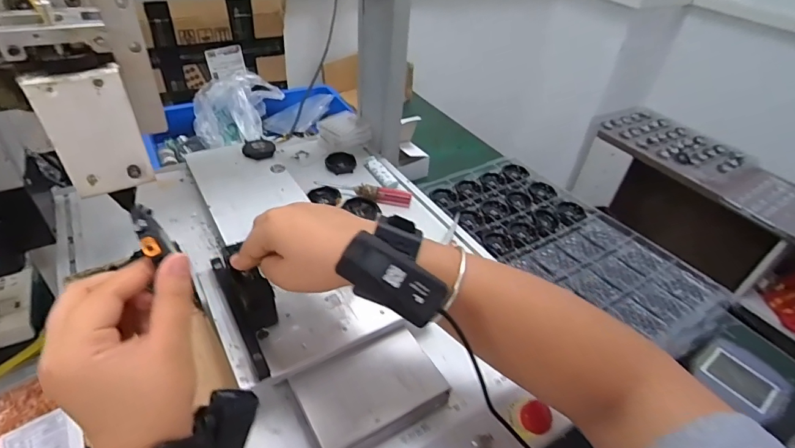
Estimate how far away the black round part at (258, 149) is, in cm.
66.0
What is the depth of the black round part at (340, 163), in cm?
68.4
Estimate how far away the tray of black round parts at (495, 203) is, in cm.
77.9
